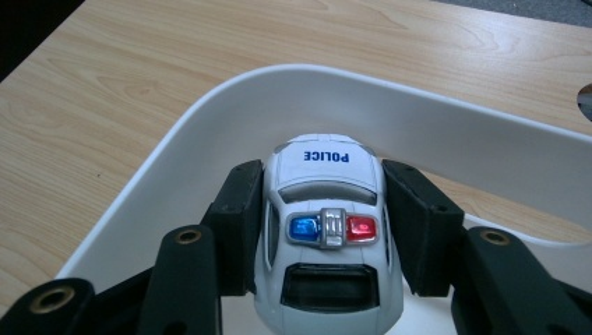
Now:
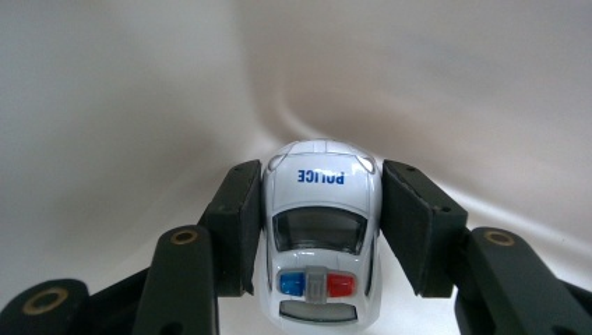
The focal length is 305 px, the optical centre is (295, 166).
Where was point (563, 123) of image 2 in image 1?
hidden
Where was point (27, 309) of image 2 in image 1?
on the gripper
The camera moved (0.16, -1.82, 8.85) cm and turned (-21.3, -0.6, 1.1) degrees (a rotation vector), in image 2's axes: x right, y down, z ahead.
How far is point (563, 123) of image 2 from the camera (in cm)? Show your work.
In image 1: hidden, so can't triangulate
Estimated depth ≈ 12.1 cm
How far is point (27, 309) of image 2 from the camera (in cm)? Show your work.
In image 1: it moves with the camera, so can't triangulate
Estimated depth ≈ 5.2 cm
